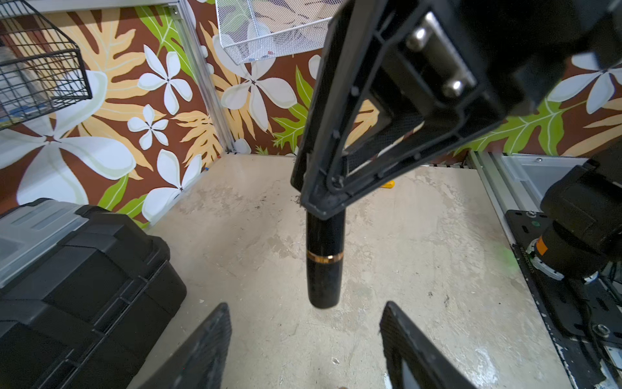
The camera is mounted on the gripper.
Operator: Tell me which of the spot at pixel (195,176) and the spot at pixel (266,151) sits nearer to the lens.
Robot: That would be the spot at pixel (195,176).
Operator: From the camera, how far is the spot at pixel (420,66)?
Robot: The spot at pixel (420,66) sits about 3.0 inches away.
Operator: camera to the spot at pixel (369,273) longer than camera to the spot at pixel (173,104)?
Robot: No.
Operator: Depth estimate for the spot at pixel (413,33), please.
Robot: The spot at pixel (413,33) sits about 2.6 inches away.
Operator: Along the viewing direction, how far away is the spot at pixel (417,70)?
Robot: It's roughly 3.0 inches from the lens.
